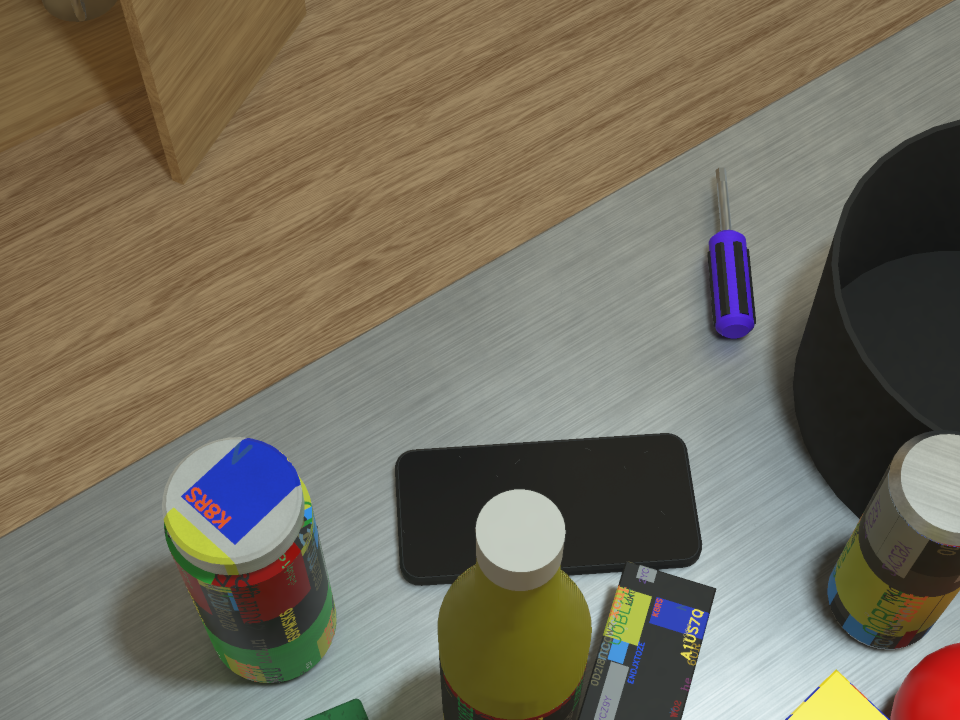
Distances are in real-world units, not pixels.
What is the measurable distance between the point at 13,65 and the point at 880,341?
3.914ft

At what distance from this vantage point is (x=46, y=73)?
167.7 centimetres

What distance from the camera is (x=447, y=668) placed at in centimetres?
58.0

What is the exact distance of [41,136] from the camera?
1.651 m

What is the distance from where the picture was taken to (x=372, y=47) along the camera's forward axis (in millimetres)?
1715

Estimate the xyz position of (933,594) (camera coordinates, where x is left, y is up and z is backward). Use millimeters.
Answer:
(-198, -102, -654)

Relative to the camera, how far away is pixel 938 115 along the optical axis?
2.900 ft

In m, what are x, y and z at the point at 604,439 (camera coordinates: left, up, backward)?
(-0.064, -0.041, -0.768)

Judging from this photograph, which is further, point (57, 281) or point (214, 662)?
point (57, 281)

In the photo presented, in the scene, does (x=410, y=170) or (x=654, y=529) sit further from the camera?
(x=410, y=170)

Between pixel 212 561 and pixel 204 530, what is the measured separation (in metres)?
0.013

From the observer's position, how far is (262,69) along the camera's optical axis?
5.526 ft

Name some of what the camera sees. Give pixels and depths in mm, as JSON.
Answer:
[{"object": "jar", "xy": [251, 557], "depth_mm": 586}, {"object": "can", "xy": [903, 548], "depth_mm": 628}]

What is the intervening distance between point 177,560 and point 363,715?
12.7 cm

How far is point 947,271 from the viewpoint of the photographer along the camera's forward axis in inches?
32.45

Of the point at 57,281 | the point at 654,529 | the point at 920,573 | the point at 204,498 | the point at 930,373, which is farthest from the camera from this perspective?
the point at 57,281

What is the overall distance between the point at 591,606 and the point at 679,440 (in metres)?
0.099

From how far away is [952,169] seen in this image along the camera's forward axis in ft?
2.515
